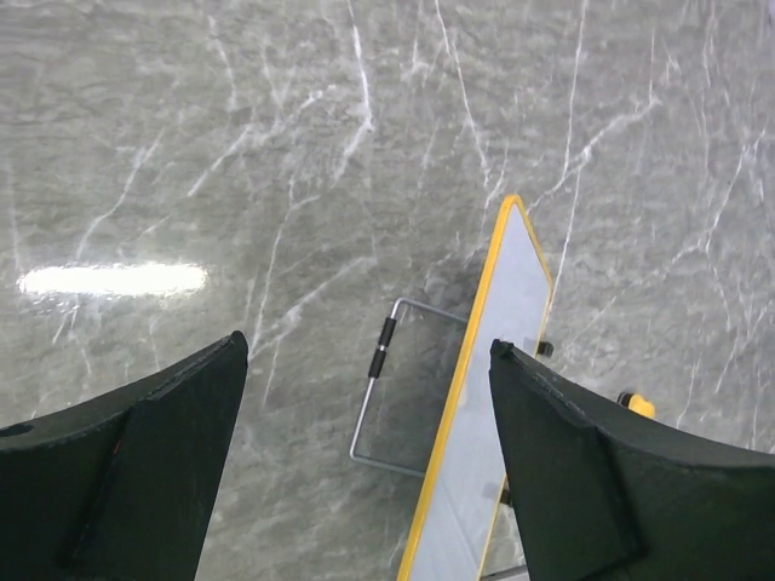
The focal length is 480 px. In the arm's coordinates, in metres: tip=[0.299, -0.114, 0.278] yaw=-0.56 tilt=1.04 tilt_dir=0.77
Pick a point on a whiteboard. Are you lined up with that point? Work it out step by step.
Whiteboard: pixel (453, 521)
Where the gripper would land, going straight down: (262, 346)
Gap right in the picture ≈ 0.116 m
Gap up in the picture ≈ -0.115 m
Picture right, in the arm's axes = (cos(yaw), sin(yaw)) = (cos(-0.56), sin(-0.56)) = (0.847, -0.531)
Picture up, in the arm's axes = (-sin(yaw), cos(yaw)) = (0.531, 0.847)
Move = gap right · picture right + gap up · picture up = 0.116 · (0.847, -0.531) + (-0.115) · (0.531, 0.847) = (0.037, -0.159) m
Goal = tip + move = (0.299, -0.114) + (0.037, -0.159) = (0.336, -0.273) m
Length of the move = √(0.037² + (-0.159)²) = 0.163 m
Lined up (within 0.02 m)? 0.163 ≥ 0.02, so no
